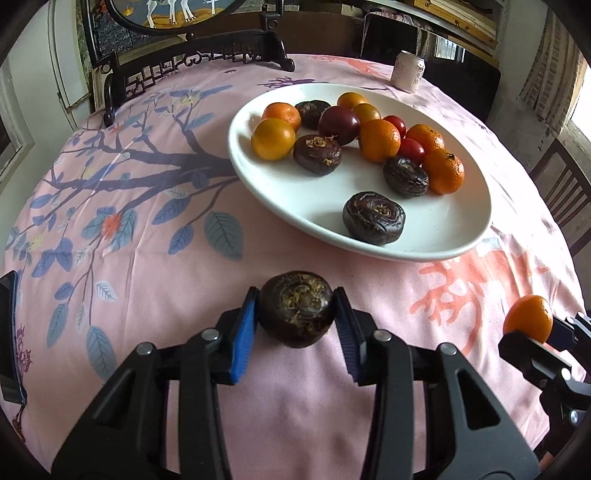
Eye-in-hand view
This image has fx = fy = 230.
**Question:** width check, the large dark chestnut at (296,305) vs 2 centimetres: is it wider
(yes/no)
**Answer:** yes

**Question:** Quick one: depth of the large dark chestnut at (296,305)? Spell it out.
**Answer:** ten centimetres

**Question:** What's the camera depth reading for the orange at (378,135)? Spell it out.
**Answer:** seventeen centimetres

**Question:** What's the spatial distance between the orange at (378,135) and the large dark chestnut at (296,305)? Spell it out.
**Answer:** sixteen centimetres

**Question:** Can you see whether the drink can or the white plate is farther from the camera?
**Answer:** the drink can

